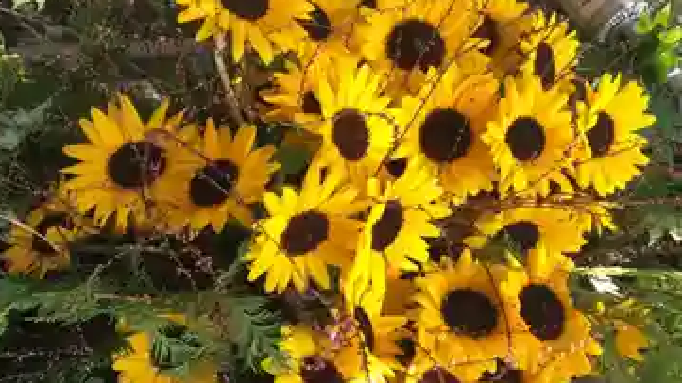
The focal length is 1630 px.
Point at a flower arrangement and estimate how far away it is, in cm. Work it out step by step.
Location: (373, 208)
Opposite edges: (112, 100), (633, 355)
Size in the image = sqrt((633 - 112)**2 + (355 - 100)**2) = 580 px
Real size ~ 43.3 cm
Depth = focal length * real size / size in the image = 1630 * 43.3 / 580 = 121.7 cm
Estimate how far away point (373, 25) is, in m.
1.251
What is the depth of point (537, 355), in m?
1.210
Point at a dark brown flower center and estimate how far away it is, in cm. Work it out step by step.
Location: (414, 46)
Opposite edges: (388, 38), (444, 51)
Size in the image = sqrt((444 - 388)**2 + (51 - 38)**2) = 57 px
Real size ~ 4.5 cm
Depth = focal length * real size / size in the image = 1630 * 4.5 / 57 = 128.7 cm
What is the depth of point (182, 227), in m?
1.218
